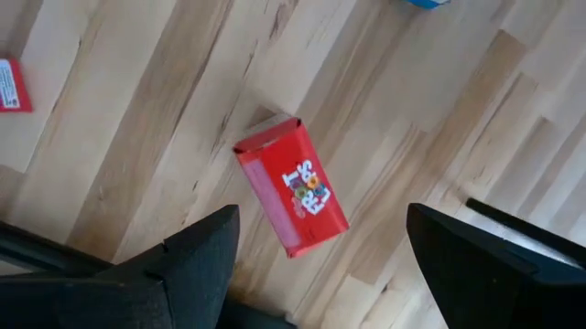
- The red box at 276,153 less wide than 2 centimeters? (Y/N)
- N
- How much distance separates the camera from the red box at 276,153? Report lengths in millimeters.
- Estimated at 155 millimeters.
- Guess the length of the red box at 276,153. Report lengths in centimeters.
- I'd say 7.0 centimeters.
